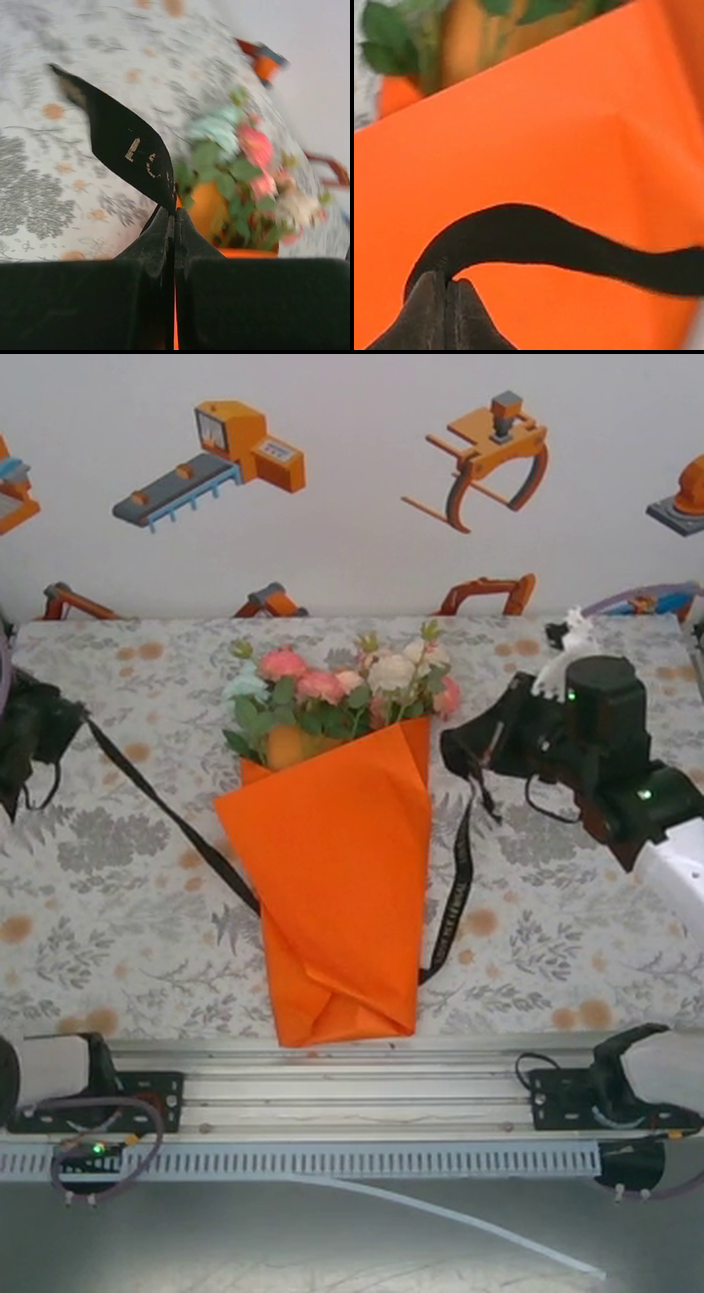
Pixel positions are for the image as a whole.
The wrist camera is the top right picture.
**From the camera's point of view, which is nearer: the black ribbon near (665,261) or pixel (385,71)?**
the black ribbon near (665,261)

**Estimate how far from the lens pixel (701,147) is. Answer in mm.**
359 mm

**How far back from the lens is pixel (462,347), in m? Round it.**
0.10 m

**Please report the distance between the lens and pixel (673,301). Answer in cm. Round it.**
36 cm

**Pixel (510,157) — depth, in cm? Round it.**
41 cm

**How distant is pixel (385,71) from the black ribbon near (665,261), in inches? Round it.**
10 in

